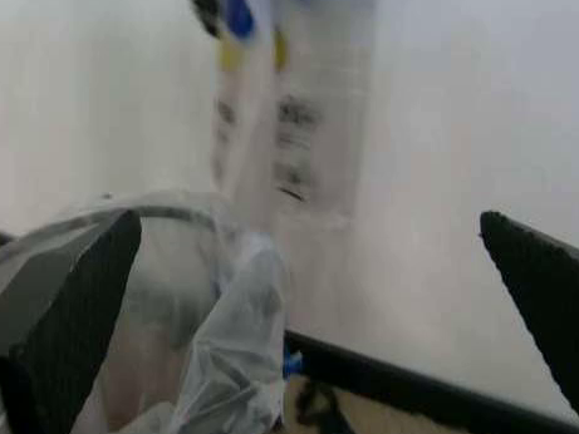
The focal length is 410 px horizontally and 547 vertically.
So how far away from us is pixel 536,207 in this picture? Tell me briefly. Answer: About 17.6 in.
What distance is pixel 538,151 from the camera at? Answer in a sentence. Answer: I'd say 17.0 in.
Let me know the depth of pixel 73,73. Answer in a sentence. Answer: I'd estimate 25.4 in.
